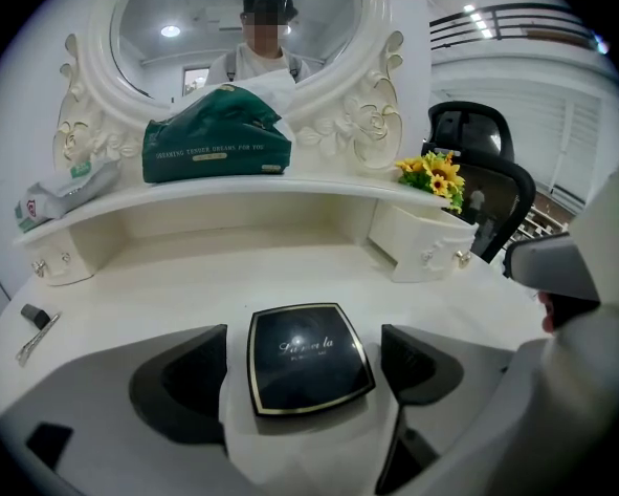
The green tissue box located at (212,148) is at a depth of 12 centimeters.
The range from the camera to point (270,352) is 8 centimeters.
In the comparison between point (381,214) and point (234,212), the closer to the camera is point (381,214).
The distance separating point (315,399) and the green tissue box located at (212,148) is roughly 21 centimeters.
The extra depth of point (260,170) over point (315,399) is 8 centimeters.
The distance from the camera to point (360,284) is 16 centimeters.
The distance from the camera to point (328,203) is 29 centimeters.
